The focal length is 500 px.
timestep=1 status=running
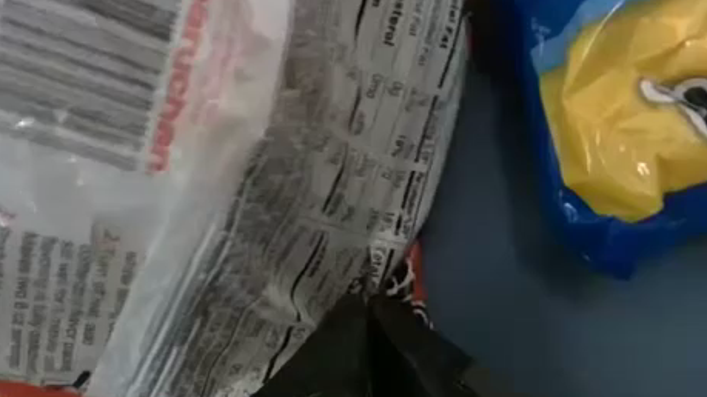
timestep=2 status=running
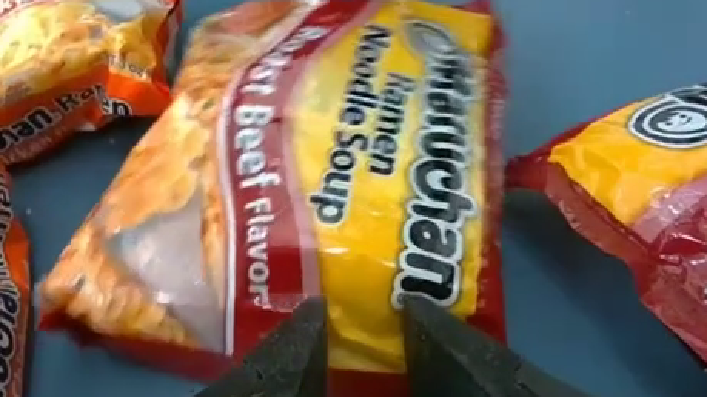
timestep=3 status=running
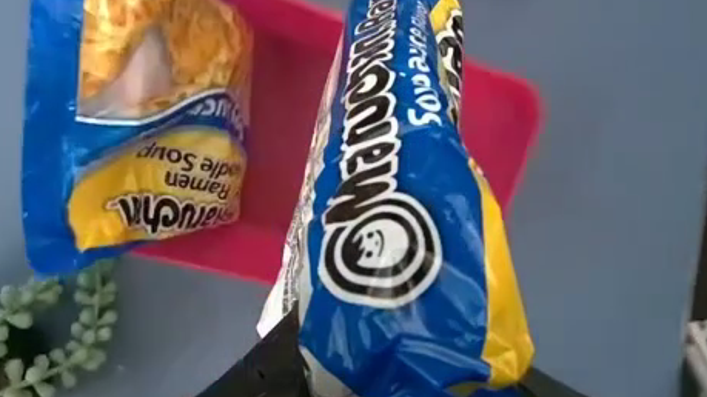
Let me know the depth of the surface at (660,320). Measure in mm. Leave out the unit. 357
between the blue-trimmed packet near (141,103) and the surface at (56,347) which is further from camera surface at (56,347)
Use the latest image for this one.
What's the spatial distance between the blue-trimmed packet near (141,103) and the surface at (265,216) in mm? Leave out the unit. 126
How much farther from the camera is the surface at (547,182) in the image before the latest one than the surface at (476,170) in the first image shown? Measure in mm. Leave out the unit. 30
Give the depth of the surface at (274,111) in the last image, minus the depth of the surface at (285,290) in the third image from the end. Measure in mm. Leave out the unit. 183
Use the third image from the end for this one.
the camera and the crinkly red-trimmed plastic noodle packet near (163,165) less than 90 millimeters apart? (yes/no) Yes
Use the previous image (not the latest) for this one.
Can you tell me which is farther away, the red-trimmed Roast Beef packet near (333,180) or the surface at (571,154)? surface at (571,154)
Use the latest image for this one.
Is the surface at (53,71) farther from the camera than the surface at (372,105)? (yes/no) Yes
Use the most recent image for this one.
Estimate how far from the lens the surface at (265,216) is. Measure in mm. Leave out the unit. 279
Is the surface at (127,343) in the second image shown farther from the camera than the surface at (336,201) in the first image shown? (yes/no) Yes
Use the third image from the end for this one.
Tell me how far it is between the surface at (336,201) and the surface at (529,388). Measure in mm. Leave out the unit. 49
